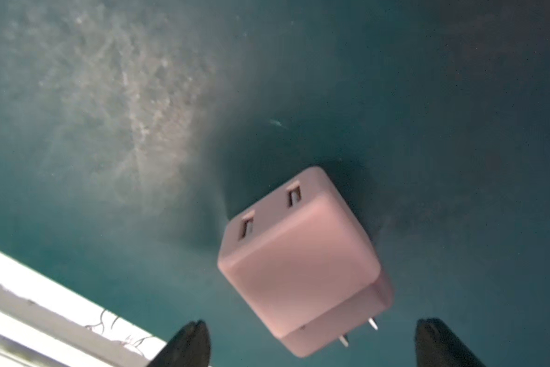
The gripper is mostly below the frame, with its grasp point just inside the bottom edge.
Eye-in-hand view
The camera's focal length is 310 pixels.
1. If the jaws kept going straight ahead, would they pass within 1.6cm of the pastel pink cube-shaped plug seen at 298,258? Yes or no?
No
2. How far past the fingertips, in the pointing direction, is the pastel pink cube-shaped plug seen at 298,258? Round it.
1cm
